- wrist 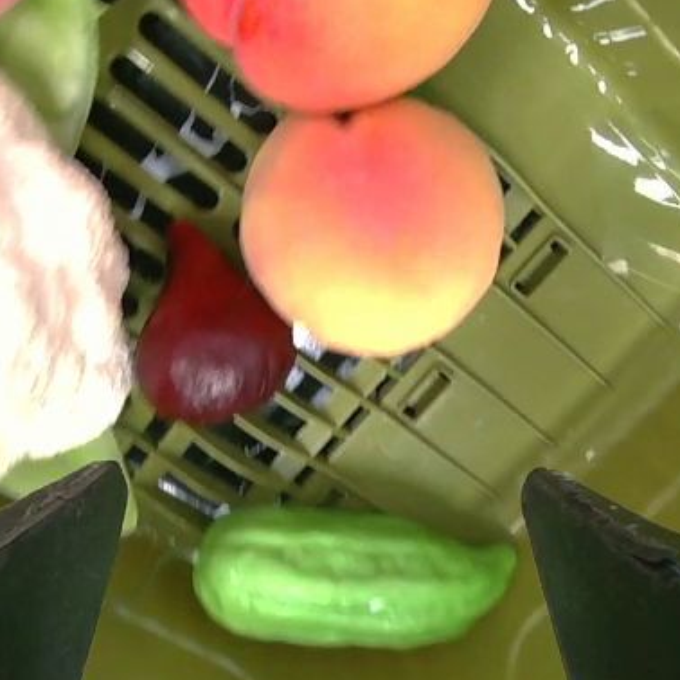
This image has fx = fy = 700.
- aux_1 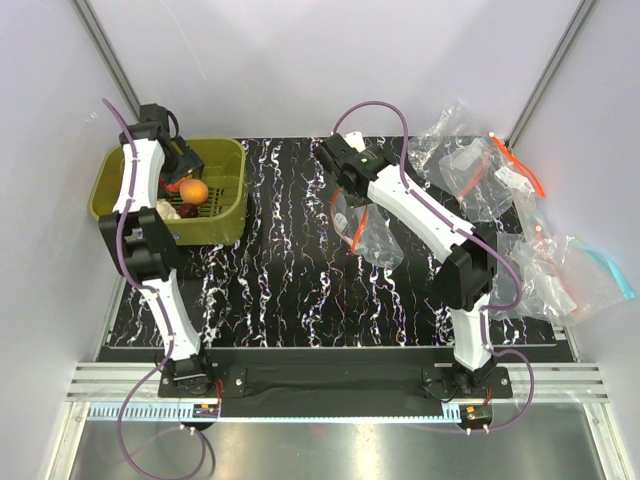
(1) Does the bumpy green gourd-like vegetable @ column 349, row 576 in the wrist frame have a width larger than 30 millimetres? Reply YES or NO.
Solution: YES
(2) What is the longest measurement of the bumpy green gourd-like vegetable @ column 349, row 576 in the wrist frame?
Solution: ~124 millimetres
